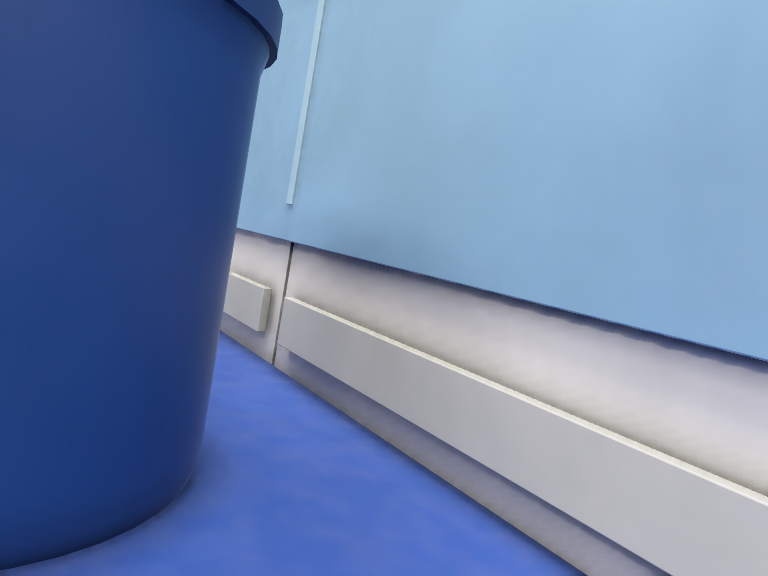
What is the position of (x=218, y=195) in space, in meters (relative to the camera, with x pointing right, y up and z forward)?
(-0.131, 0.073, 0.434)

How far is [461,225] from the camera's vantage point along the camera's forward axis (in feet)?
1.99

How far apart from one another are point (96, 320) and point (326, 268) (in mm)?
500

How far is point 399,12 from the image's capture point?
729 millimetres

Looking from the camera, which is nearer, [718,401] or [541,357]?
[718,401]

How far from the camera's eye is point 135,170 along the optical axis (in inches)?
14.19

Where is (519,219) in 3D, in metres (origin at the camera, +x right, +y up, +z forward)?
(0.134, 0.068, 0.545)

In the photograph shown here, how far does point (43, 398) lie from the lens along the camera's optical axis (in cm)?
34.8

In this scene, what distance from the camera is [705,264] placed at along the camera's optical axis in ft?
1.33

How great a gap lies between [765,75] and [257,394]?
2.232ft

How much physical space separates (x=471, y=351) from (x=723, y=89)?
0.33m

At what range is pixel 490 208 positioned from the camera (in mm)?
576

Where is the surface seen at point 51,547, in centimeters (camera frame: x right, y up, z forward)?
(-22.5, -17.6, 37.2)

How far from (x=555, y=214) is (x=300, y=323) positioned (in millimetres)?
467

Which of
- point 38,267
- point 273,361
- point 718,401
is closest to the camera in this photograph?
point 38,267

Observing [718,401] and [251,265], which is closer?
[718,401]

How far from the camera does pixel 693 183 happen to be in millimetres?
418

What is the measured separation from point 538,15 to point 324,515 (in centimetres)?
52.3

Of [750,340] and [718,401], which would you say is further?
[718,401]

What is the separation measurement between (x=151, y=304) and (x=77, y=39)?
6.78 inches

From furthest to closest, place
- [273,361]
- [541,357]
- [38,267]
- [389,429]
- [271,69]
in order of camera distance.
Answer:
[271,69]
[273,361]
[389,429]
[541,357]
[38,267]

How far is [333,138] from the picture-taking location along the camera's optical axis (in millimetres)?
834

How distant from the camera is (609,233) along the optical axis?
18.44 inches
